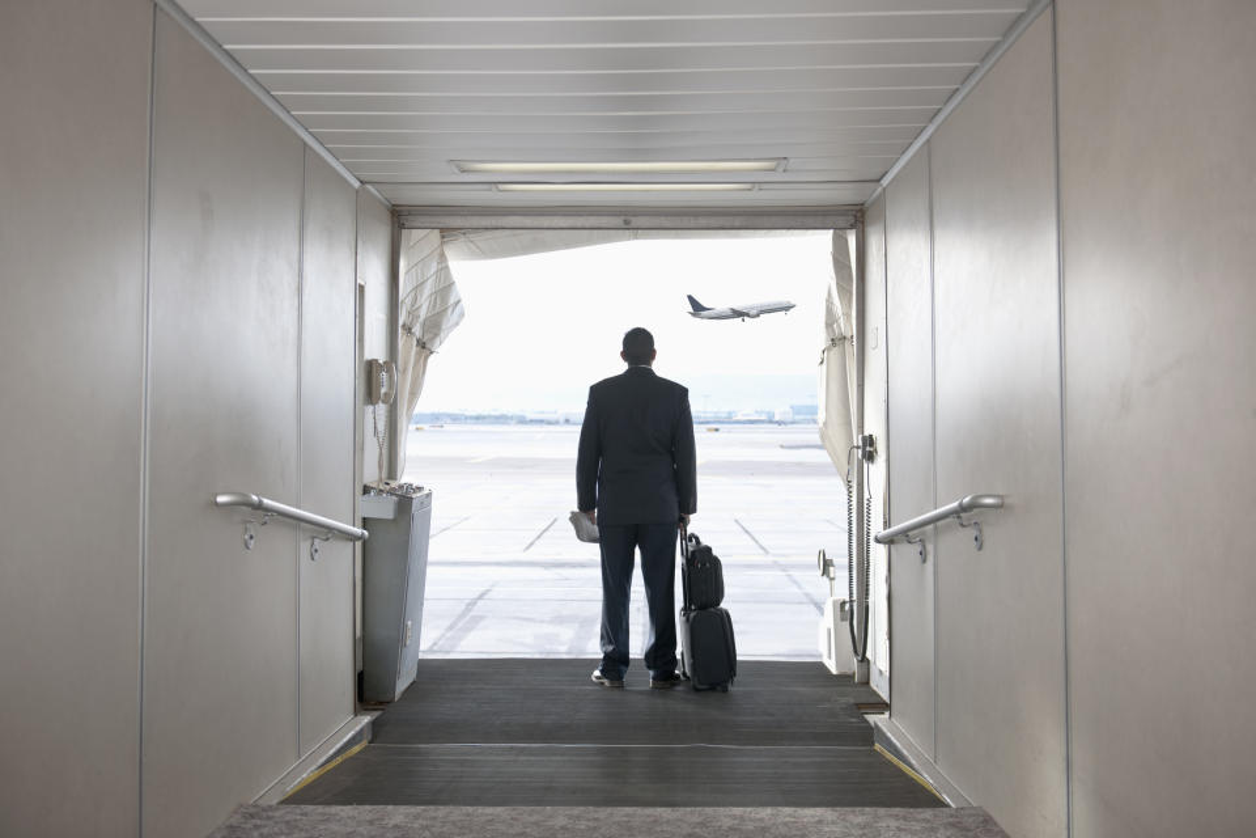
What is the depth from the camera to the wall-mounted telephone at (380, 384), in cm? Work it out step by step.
Opposite edges: (376, 358), (377, 405)
Physical size across the view ≈ 22.5 cm
Size in the image = √((377 − 376)² + (405 − 358)²) = 47 px
Focal length ≈ 930 px
Depth = focal length × physical size / size in the image = 930 × 22.5 / 47 = 445.2 cm
